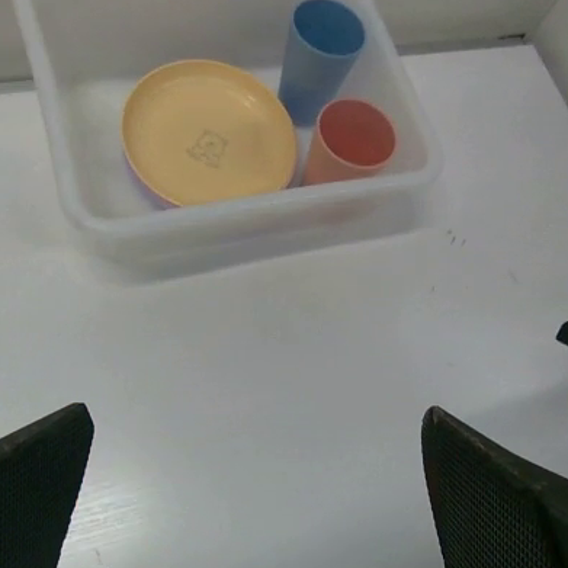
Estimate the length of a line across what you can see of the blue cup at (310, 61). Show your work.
Actual size ≈ 7.3 cm
Edge pixels: (285, 55), (348, 70)
Size in the image = √((348 − 285)² + (70 − 55)²) = 65 px
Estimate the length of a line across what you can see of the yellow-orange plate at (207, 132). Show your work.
Actual size ≈ 19.3 cm
Edge pixels: (124, 143), (287, 116)
Size in the image = √((287 − 124)² + (143 − 116)²) = 165 px
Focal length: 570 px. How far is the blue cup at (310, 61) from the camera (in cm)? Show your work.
Depth = focal length × actual size / size in the image = 570 × 7.3 / 65 = 64.0 cm
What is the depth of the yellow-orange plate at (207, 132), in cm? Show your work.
Depth = focal length × actual size / size in the image = 570 × 19.3 / 165 = 66.7 cm
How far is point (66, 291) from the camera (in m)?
0.592
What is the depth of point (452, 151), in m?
0.778
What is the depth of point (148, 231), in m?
0.509
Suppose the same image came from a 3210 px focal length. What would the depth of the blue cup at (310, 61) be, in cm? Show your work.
Depth = focal length × actual size / size in the image = 3210 × 7.3 / 65 = 360.5 cm
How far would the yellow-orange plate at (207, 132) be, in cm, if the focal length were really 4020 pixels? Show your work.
Depth = focal length × actual size / size in the image = 4020 × 19.3 / 165 = 470.2 cm
